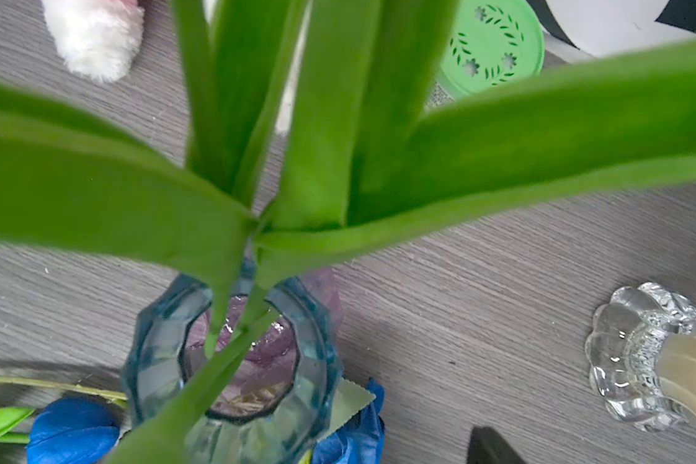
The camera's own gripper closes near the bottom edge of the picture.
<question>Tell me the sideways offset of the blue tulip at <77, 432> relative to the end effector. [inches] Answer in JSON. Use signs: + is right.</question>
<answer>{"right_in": -5.5}</answer>
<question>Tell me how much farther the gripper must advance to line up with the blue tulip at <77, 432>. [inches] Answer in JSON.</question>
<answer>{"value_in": 3.4}</answer>
